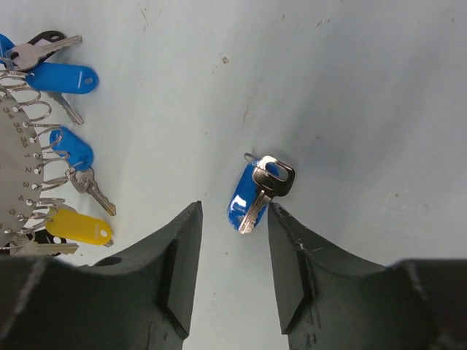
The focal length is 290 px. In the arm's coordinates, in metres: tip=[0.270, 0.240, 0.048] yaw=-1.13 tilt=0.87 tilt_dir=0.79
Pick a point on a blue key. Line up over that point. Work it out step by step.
Blue key: at (245, 192)
Where the gripper would land: (252, 200)
Offset right in the image ≈ -0.005 m
Offset up in the image ≈ 0.004 m
Image right, in the arm's axes = (cos(yaw), sin(yaw)) = (cos(-1.13), sin(-1.13)) = (0.427, -0.904)
Image up, in the arm's axes = (-sin(yaw), cos(yaw)) = (0.904, 0.427)
Move = offset right × image right + offset up × image up = -0.005 × (0.427, -0.904) + 0.004 × (0.904, 0.427) = (0.001, 0.006) m
Goal = tip + move = (0.270, 0.240) + (0.001, 0.006) = (0.271, 0.246) m
Length of the move = √(0.001² + 0.006²) = 0.006 m
Lined up before the move (within 0.02 m)? 0.006 < 0.02, so yes
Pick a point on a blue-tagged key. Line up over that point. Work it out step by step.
Blue-tagged key: at (80, 151)
Where the gripper would land: (252, 200)
Offset right in the image ≈ -0.142 m
Offset up in the image ≈ 0.032 m
Image right, in the arm's axes = (cos(yaw), sin(yaw)) = (cos(-1.13), sin(-1.13)) = (0.427, -0.904)
Image up, in the arm's axes = (-sin(yaw), cos(yaw)) = (0.904, 0.427)
Move = offset right × image right + offset up × image up = -0.142 × (0.427, -0.904) + 0.032 × (0.904, 0.427) = (-0.032, 0.142) m
Goal = tip + move = (0.270, 0.240) + (-0.032, 0.142) = (0.238, 0.382) m
Length of the move = √((-0.032)² + 0.142²) = 0.146 m
Lined up before the move (within 0.02 m)? 0.146 ≥ 0.02, so no
